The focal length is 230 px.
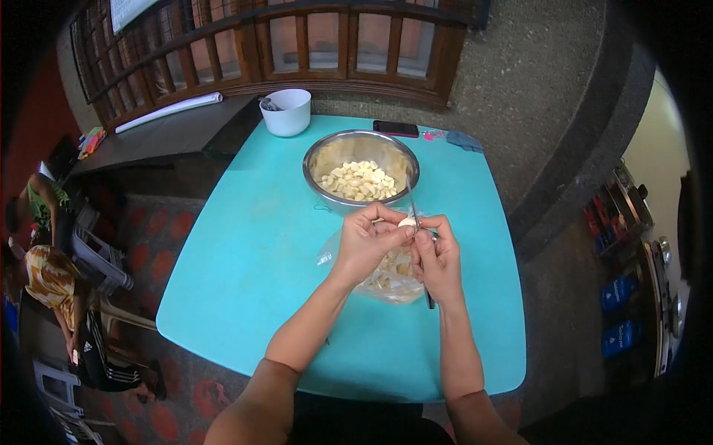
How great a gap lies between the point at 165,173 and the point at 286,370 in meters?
1.598

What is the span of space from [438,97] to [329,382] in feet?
2.861

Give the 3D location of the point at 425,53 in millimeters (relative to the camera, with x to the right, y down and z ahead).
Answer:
(351, -810, 774)

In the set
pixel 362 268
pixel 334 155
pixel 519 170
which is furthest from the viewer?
pixel 519 170

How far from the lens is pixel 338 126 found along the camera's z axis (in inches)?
31.09

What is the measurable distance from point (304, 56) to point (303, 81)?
101 millimetres

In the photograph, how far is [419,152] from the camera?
2.450 ft

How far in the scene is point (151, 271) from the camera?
3.780 ft

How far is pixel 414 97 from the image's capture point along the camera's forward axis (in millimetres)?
707

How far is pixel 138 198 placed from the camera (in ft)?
4.905

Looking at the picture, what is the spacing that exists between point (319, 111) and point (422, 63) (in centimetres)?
54.3

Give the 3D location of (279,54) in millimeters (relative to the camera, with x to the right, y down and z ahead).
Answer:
(-343, -863, 840)

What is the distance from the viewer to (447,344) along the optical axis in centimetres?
28.3

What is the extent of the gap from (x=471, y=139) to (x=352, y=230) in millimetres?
723

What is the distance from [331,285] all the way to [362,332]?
191mm

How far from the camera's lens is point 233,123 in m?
0.653

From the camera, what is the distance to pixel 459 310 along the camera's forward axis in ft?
0.886

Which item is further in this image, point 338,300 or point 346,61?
point 346,61

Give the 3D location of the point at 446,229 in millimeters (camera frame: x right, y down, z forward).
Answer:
(123, 1, 271)

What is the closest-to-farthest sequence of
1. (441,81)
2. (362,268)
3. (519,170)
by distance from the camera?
1. (362,268)
2. (441,81)
3. (519,170)

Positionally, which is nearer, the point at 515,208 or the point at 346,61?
the point at 346,61

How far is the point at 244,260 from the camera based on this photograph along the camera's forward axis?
18.93 inches

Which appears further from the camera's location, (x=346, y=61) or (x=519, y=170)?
(x=519, y=170)
